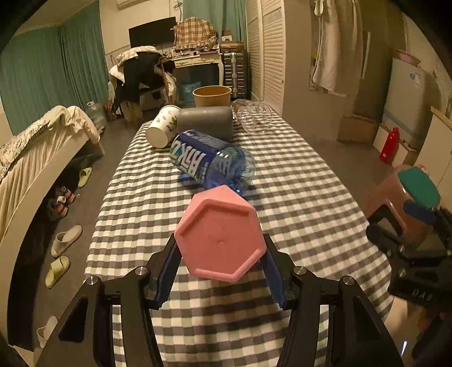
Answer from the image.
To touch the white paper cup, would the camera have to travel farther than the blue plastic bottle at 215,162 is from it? Yes
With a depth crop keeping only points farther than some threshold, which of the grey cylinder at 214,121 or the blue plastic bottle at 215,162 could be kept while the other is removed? The grey cylinder
